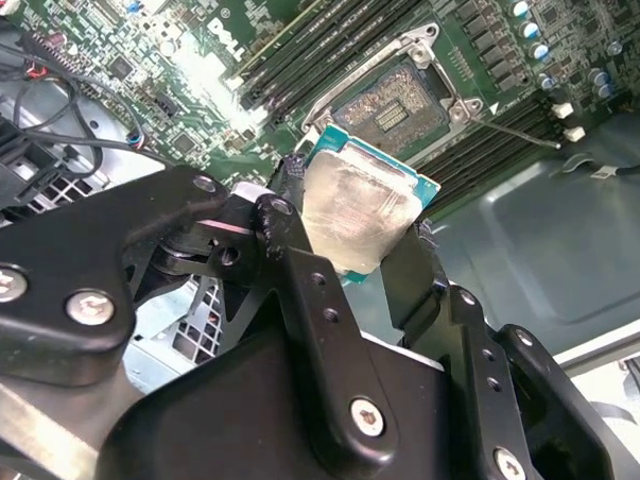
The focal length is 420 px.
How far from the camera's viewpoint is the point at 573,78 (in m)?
0.257

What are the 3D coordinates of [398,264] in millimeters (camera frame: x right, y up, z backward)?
(27, -8, -144)

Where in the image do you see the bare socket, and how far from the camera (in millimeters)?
[395,107], 270 millimeters

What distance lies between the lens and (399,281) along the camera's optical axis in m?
0.140

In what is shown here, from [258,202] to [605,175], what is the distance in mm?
232

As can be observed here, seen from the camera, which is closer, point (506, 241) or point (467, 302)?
point (467, 302)

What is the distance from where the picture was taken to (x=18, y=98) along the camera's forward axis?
25.8cm

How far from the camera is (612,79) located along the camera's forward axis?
25.8cm

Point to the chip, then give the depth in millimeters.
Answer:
[361, 212], 143 millimeters

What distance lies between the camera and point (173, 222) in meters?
0.093

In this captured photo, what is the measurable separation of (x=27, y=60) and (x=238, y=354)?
27.5cm

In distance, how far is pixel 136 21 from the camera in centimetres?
24.5

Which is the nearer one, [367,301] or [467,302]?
[467,302]

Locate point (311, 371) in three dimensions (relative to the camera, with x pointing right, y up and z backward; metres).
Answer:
(-0.001, -0.021, -0.068)

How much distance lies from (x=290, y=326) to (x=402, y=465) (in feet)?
0.098

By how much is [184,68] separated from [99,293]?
0.760ft

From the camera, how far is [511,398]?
0.272ft

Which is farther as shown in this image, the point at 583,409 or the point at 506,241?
the point at 506,241

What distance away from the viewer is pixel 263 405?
0.065m
